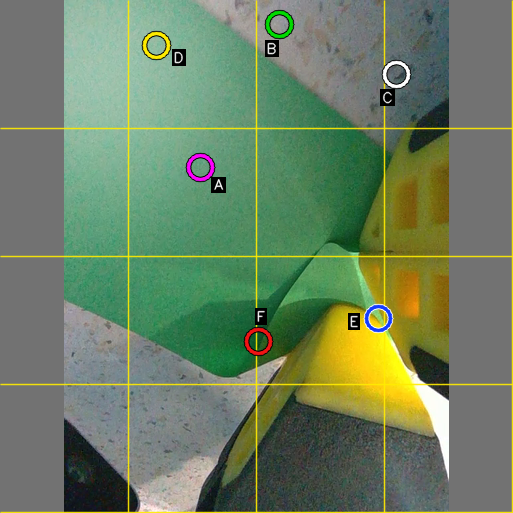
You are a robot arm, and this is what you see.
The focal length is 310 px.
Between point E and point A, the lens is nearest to point A.
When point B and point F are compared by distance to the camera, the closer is point B.
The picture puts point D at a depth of 6.8 cm.
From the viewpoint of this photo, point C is 7.1 cm away.
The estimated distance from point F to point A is 6.6 cm.
